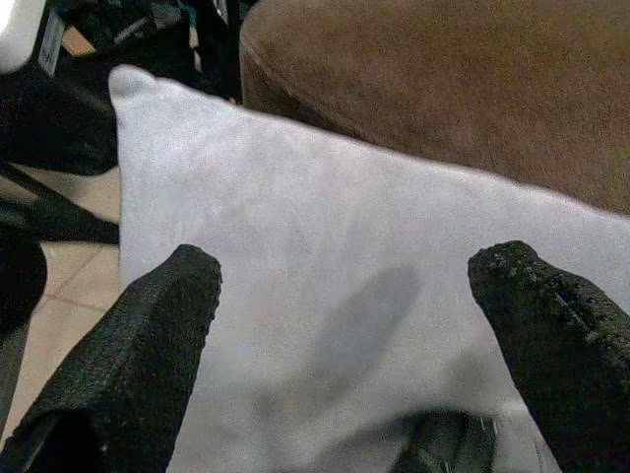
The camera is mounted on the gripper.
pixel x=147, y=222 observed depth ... 19.1 centimeters
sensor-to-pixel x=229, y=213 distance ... 17.2 centimeters
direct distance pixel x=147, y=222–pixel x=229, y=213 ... 4.8 centimeters
